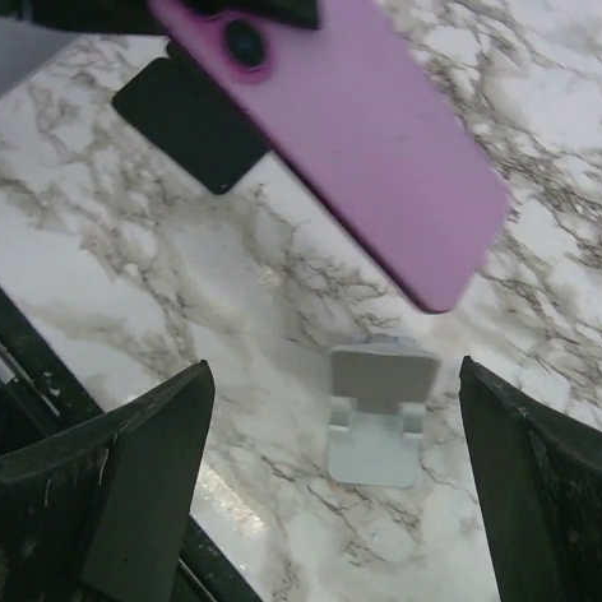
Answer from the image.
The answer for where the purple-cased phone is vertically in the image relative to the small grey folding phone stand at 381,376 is up.
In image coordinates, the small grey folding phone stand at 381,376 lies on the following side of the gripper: right.
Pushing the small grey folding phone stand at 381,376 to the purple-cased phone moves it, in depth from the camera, closer
